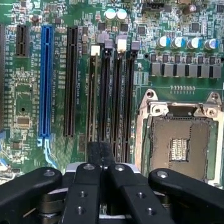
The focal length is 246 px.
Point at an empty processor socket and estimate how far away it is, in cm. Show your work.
Location: (181, 143)
Endpoints: (150, 144), (207, 150)
Span in the image = sqrt((207 - 150)^2 + (150 - 144)^2) = 57 px
Physical span: about 5.1 cm
Distance = focal length * physical span / span in the image = 246 * 5.1 / 57 = 22.0 cm
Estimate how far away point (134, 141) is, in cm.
21.1
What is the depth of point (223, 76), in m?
0.211
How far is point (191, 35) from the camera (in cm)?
20.9
